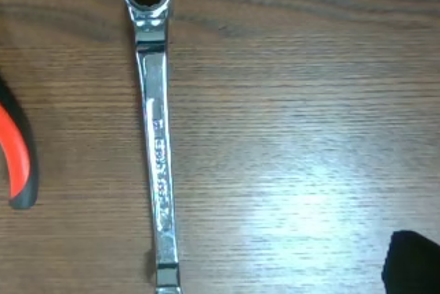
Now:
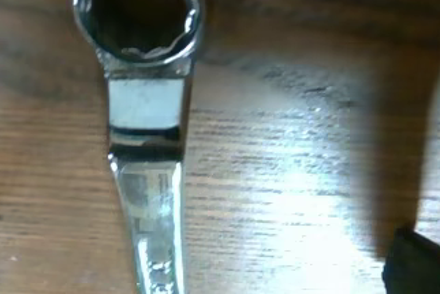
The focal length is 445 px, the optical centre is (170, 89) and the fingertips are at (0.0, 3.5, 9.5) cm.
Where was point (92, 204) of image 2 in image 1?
[120, 103]
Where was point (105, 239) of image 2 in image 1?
[125, 129]
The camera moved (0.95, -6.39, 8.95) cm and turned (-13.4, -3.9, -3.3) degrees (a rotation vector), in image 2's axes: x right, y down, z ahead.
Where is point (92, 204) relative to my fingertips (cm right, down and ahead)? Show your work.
In image 1: (120, 103)
Lens distortion: small
Corrected for the turn = (120, 103) rotated by (13.4, 3.9, 3.3) degrees = (152, -4)
Disparity in y = -4 − 204 = -208 px
Pixels from centre = -4 − 89 = -93 px
Depth = (focal length × move down − pixels from centre × move ahead) ÷ disparity = (445 × (-6.39) − (-93) × 8.95) ÷ (-208) = (-2843.55 − (-832.35)) ÷ (-208) = -2011.2 ÷ (-208) = 9.7 cm
Right of the camera = (x − centre x) × depth ÷ focal length = (92 − 170) × 9.7 ÷ 445 = -1.7 cm
Down from the camera = (y − centre y) × depth ÷ focal length = (204 − 89) × 9.7 ÷ 445 = 2.5 cm
From the fingertips = (right, down, depth) − fingertips = (-1.7, 2.5, 9.7) − (0.0, 3.5, 9.5) = (-1.7, -1.0, 0.2) cm
Between the fingers? maybe
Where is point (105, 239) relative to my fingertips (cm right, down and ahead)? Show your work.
In image 1: (125, 129)
Lens distortion: small
Corrected for the turn = (125, 129) rotated by (13.4, 3.9, 3.3) degrees = (156, 23)
Disparity in y = 23 − 239 = -216 px
Pixels from centre = 23 − 89 = -66 px
Depth = (focal length × move down − pixels from centre × move ahead) ÷ disparity = (445 × (-6.39) − (-66) × 8.95) ÷ (-216) = (-2843.55 − (-590.7)) ÷ (-216) = -2252.85 ÷ (-216) = 10.4 cm
Right of the camera = (x − centre x) × depth ÷ focal length = (105 − 170) × 10.4 ÷ 445 = -1.5 cm
Down from the camera = (y − centre y) × depth ÷ focal length = (239 − 89) × 10.4 ÷ 445 = 3.5 cm
From the fingertips = (right, down, depth) − fingertips = (-1.5, 3.5, 10.4) − (0.0, 3.5, 9.5) = (-1.5, 0.0, 0.9) cm
Between the fingers? maybe
